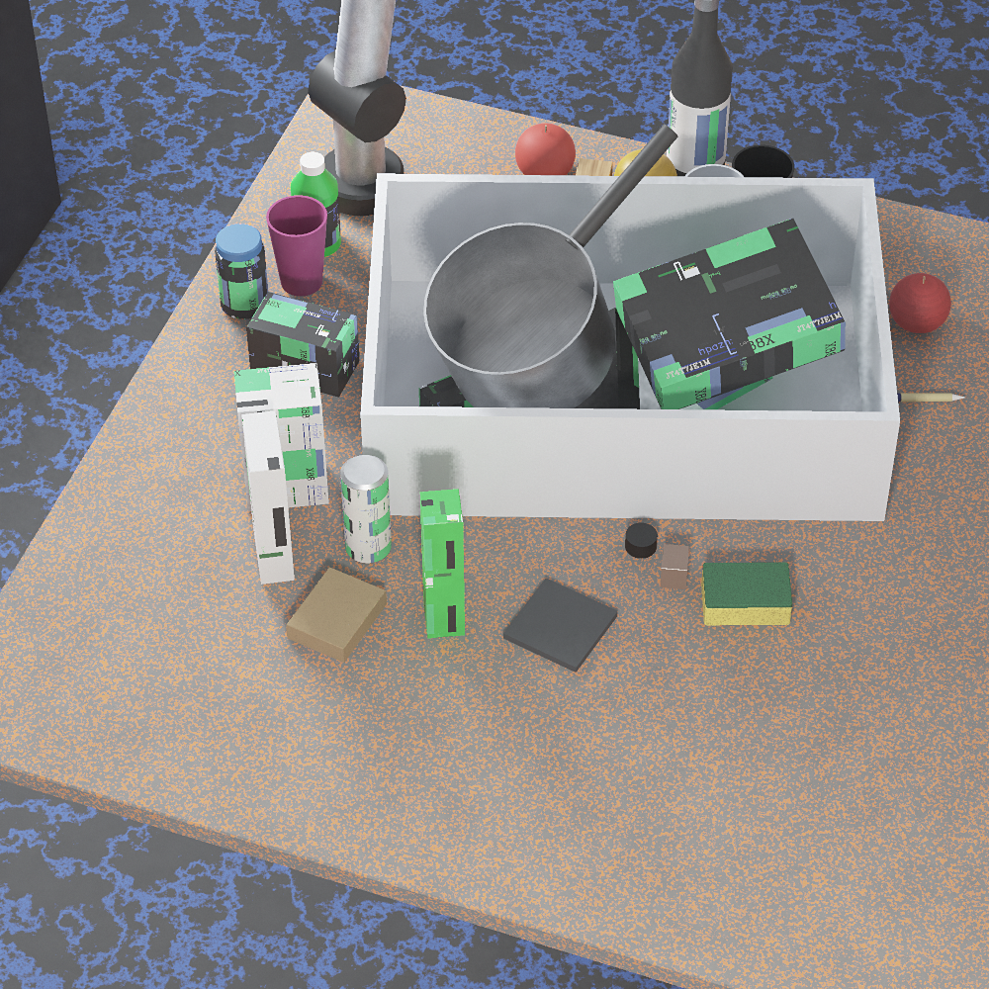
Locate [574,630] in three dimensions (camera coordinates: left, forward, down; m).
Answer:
(-0.089, 3.074, 0.152)

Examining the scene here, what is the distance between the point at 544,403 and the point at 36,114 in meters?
1.85

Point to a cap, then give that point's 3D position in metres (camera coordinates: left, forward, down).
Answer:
(641, 540), at (-0.167, 3.146, 0.052)

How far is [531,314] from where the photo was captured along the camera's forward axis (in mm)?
3207

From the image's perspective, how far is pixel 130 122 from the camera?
197.35 inches

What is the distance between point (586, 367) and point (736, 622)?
1.086 ft

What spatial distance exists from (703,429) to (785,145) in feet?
6.51

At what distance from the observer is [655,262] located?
342.3 centimetres

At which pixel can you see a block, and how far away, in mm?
[674, 567], 3102 mm

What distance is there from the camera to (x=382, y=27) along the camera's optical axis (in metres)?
3.36

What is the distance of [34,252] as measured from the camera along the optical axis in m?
4.79

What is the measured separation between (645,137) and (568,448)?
1.97 meters

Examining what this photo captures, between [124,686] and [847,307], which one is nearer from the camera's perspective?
[124,686]

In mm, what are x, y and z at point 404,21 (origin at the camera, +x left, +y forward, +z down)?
(171, 5202, -892)

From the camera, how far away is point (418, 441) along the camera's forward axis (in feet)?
10.19

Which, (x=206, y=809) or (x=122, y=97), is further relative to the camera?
(x=122, y=97)

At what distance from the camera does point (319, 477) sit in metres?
3.17

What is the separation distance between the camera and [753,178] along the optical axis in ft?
10.93

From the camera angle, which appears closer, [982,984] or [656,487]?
[982,984]
